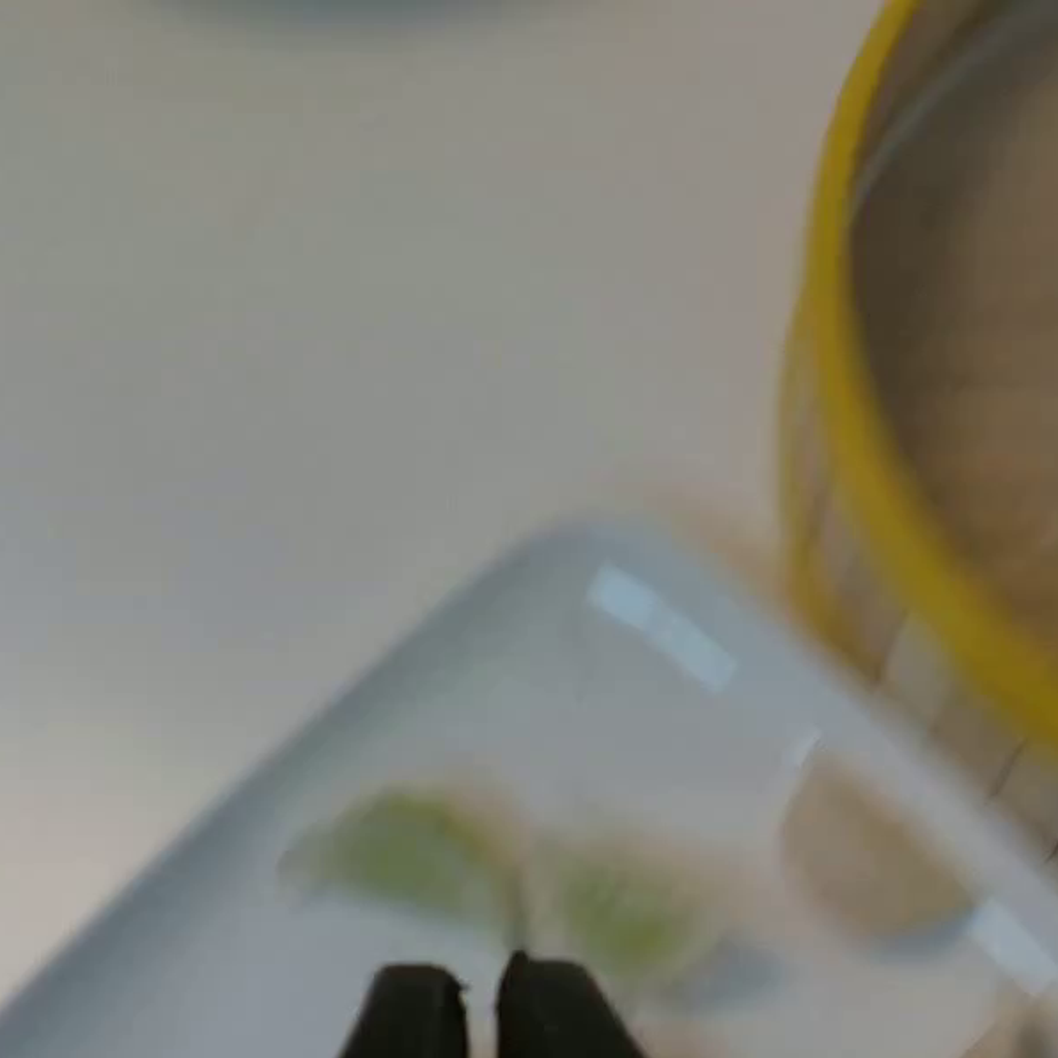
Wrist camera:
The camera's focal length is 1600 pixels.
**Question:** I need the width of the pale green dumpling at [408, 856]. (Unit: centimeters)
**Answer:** 2.9

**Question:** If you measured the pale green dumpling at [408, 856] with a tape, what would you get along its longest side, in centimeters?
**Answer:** 5.2

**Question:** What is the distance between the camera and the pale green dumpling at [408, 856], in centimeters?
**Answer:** 39.9

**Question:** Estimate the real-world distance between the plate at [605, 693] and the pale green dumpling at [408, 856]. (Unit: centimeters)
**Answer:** 6.5

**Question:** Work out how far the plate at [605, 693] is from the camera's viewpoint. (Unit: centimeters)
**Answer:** 40.7

